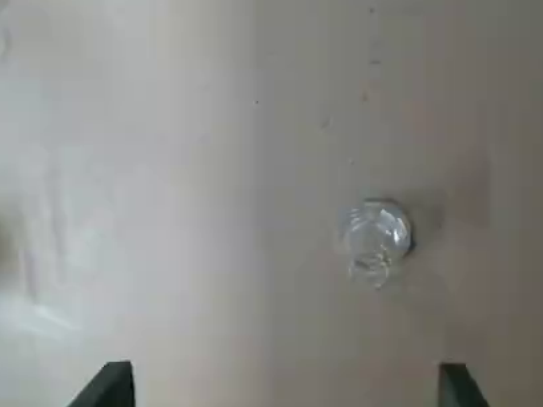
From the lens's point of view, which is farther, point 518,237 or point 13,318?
point 13,318

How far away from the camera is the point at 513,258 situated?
1.876ft

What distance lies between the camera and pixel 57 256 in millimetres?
682

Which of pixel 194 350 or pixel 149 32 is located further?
pixel 194 350

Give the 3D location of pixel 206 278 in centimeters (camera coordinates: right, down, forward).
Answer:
(-7.8, 9.2, 64.7)

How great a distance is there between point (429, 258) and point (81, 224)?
430mm

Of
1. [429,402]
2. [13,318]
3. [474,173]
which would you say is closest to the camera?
[474,173]

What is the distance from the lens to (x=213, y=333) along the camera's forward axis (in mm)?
655

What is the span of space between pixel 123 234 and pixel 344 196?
27.9 centimetres

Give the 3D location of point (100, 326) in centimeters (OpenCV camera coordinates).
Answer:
(-21.7, 15.7, 68.4)

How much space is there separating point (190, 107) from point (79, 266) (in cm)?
25.1

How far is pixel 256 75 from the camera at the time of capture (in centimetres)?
60.0

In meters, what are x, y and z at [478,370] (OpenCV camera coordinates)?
(0.247, 0.199, 0.598)

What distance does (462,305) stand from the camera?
0.59m

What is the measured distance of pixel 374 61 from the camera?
57.1cm

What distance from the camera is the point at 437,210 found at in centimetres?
58.1

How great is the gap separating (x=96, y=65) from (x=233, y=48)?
17.1 centimetres

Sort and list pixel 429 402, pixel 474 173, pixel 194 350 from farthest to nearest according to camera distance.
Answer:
1. pixel 194 350
2. pixel 429 402
3. pixel 474 173

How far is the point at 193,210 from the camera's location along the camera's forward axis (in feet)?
2.09

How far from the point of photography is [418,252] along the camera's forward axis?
0.59m

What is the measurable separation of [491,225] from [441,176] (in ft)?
0.27

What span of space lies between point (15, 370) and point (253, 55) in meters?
0.52

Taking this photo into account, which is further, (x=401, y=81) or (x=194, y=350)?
(x=194, y=350)
